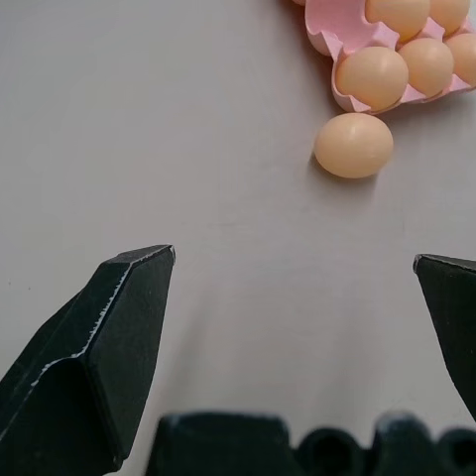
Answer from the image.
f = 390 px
the pale orange egg at pixel (x=373, y=74) grip opening (millimetres): 40
viewer distance to the pale orange egg at pixel (x=373, y=74) (millimetres): 224
